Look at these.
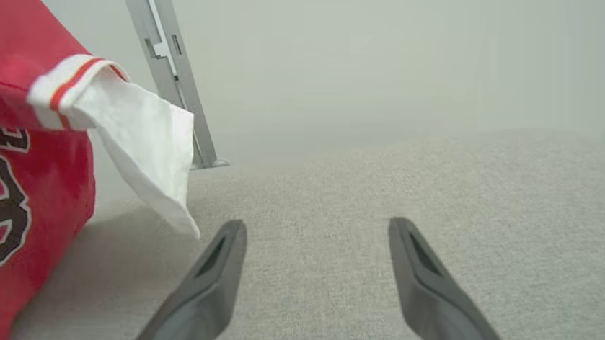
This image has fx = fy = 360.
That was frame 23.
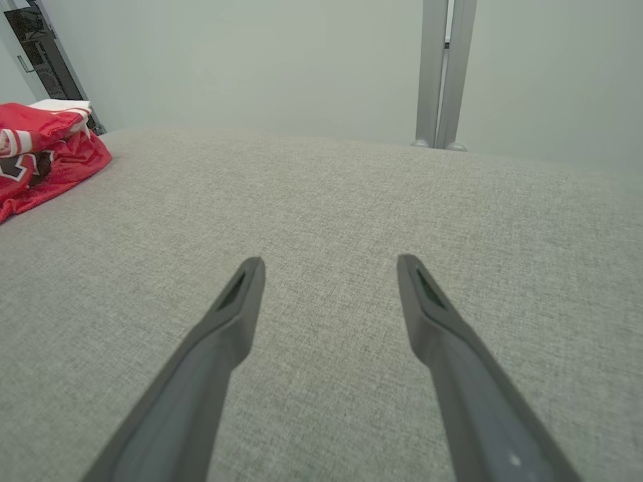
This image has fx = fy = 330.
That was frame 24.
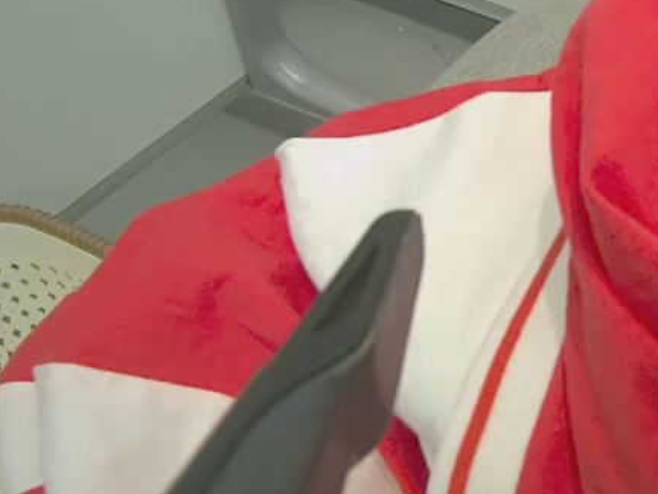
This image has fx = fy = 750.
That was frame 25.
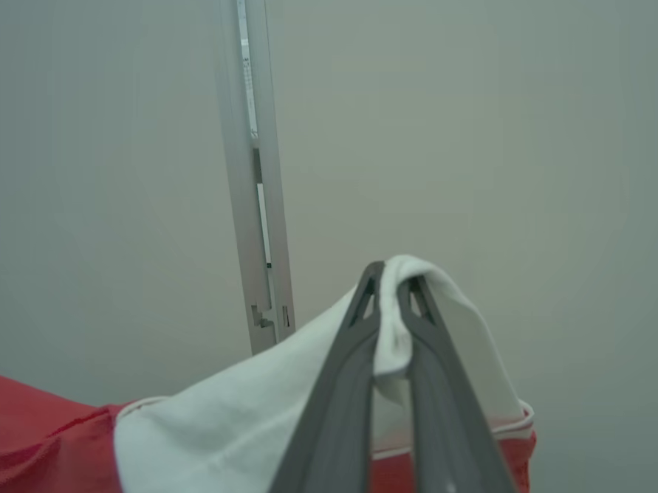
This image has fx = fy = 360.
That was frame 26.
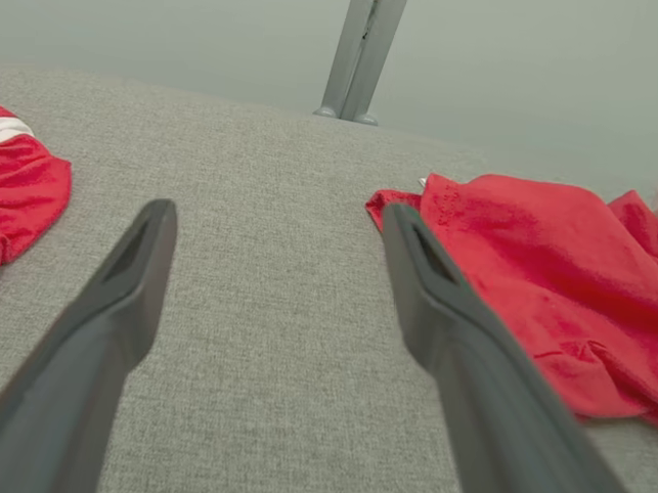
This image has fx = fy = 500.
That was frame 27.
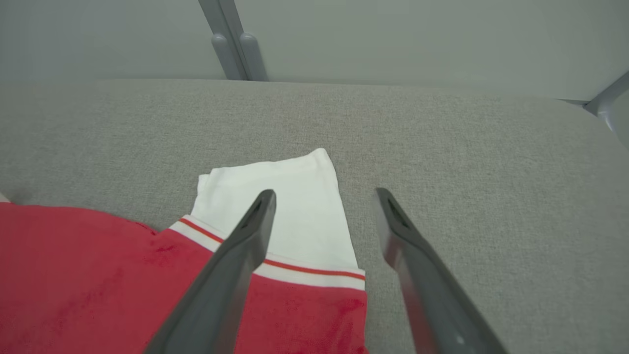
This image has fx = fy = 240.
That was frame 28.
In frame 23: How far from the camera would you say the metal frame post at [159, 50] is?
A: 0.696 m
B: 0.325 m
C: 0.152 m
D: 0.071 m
A
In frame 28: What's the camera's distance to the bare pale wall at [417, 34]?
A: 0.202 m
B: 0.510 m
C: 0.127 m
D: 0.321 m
B
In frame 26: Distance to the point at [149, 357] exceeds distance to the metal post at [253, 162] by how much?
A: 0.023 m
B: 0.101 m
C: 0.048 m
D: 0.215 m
B
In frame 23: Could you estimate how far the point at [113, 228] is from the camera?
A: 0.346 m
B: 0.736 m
A
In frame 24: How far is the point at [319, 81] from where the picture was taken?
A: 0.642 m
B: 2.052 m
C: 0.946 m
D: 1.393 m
A
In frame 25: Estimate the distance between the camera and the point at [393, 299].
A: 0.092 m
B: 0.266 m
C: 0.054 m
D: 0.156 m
A
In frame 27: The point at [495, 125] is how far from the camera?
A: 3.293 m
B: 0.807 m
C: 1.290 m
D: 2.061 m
B
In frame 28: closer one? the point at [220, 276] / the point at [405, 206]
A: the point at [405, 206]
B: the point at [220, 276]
B
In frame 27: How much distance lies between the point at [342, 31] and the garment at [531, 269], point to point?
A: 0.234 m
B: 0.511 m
B
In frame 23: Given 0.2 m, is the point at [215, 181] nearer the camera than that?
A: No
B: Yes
A
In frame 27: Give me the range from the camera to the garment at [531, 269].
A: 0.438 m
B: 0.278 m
B
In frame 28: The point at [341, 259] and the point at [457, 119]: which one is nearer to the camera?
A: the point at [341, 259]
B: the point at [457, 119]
A
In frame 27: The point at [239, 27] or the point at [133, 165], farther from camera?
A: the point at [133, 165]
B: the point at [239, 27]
B
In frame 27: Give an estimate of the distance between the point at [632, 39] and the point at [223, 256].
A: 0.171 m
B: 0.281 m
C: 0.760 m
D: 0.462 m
C
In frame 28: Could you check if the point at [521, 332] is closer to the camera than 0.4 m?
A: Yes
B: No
A
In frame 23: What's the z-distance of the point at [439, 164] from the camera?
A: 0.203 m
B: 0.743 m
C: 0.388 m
C
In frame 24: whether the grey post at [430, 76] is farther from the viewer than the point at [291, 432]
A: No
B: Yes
B
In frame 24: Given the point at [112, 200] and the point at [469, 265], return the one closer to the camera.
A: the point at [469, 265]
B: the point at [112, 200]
A
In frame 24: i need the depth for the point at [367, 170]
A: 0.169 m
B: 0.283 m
B
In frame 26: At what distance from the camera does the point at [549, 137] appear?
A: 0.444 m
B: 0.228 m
A
